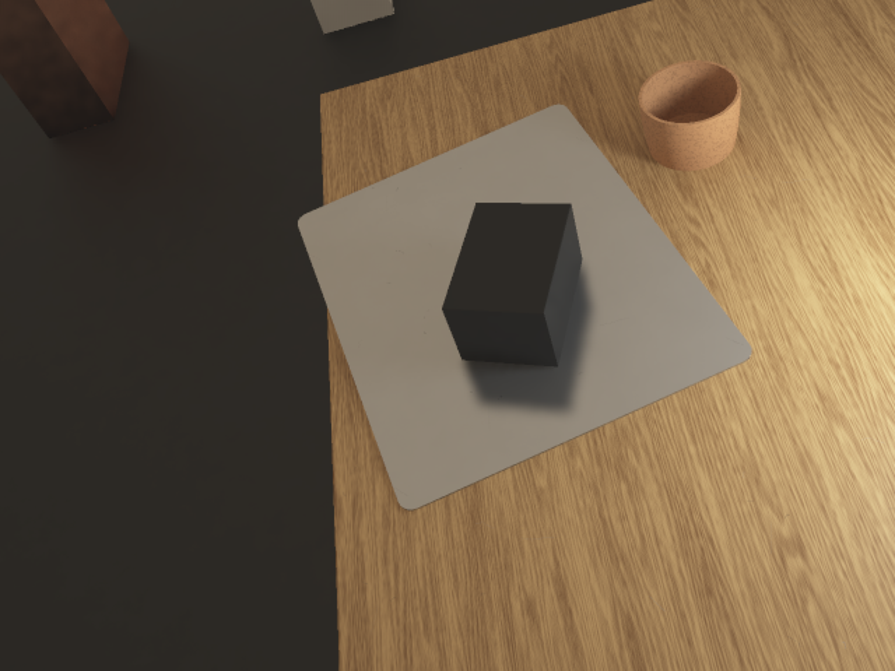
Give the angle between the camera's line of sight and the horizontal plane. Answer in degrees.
50
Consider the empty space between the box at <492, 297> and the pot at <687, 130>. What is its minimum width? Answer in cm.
16.6
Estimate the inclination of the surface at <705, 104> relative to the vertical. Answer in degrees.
7
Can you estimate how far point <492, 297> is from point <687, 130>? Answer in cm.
32.2
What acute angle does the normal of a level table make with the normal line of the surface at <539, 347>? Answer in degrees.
90
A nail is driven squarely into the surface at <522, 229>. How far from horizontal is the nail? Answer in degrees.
90
